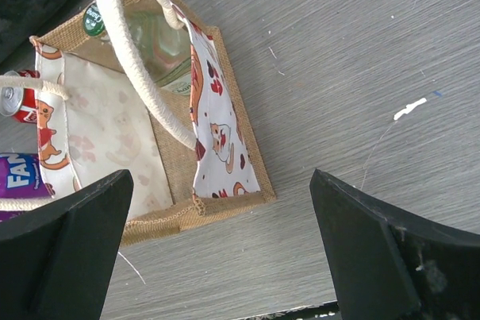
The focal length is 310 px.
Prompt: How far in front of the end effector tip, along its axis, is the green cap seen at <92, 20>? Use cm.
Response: 14.0 cm

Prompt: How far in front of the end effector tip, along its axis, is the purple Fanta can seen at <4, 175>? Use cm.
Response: 13.1 cm

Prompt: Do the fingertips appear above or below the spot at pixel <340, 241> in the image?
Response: above

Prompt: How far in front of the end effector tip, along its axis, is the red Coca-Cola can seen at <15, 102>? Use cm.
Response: 18.6 cm

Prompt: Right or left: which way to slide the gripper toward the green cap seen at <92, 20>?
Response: left

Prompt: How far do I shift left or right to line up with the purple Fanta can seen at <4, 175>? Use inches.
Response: left by 10.7 in

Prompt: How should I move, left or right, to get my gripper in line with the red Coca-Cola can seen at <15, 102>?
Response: left

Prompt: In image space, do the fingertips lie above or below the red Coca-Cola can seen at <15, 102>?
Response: below

